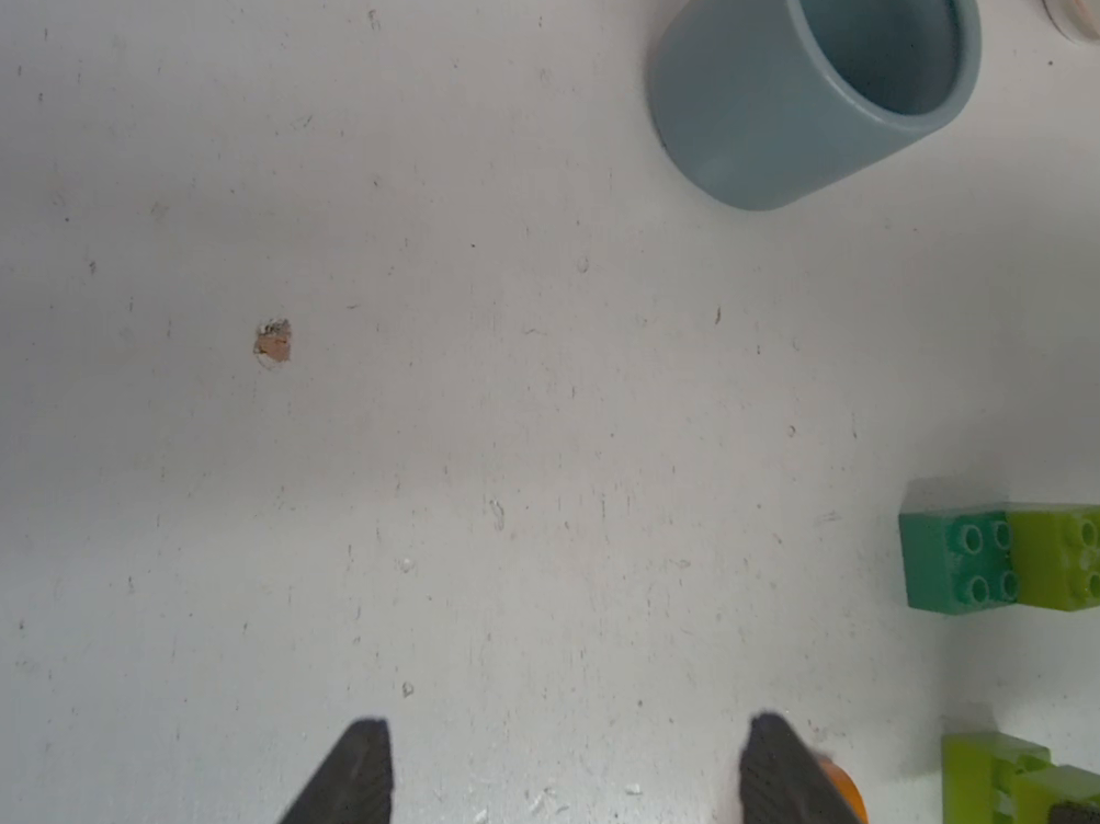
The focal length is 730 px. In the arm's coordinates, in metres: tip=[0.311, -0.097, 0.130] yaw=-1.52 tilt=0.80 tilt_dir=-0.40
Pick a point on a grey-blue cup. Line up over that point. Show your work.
Grey-blue cup: at (723, 89)
Going straight down, the gripper lands at: (360, 616)
Gap right in the picture ≈ 0.094 m
Gap up in the picture ≈ 0.143 m
Picture right, in the arm's axes = (cos(yaw), sin(yaw)) = (cos(-1.52), sin(-1.52)) = (0.051, -0.999)
Picture up, in the arm's axes = (-sin(yaw), cos(yaw)) = (0.999, 0.051)
Move = gap right × picture right + gap up × picture up = 0.094 × (0.051, -0.999) + 0.143 × (0.999, 0.051) = (0.148, -0.087) m
Goal = tip + move = (0.311, -0.097) + (0.148, -0.087) = (0.459, -0.184) m
Length of the move = √(0.148² + (-0.087)²) = 0.172 m
Lined up already (within 0.02 m)? 0.172 ≥ 0.02, so no
